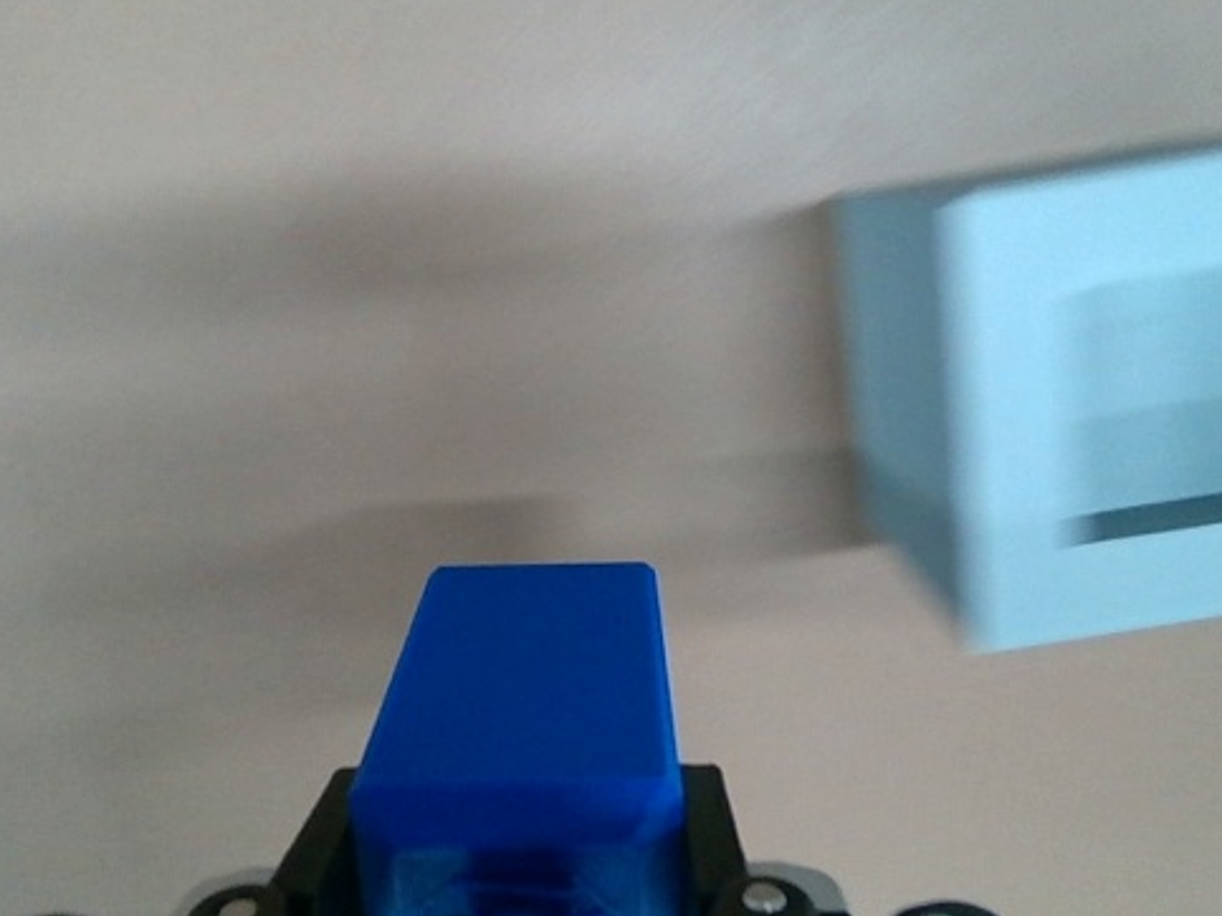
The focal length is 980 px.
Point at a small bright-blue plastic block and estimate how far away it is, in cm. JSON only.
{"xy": [514, 800], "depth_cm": 13.1}
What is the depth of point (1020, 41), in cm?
24.1
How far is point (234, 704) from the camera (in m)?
0.28
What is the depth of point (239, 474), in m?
0.26
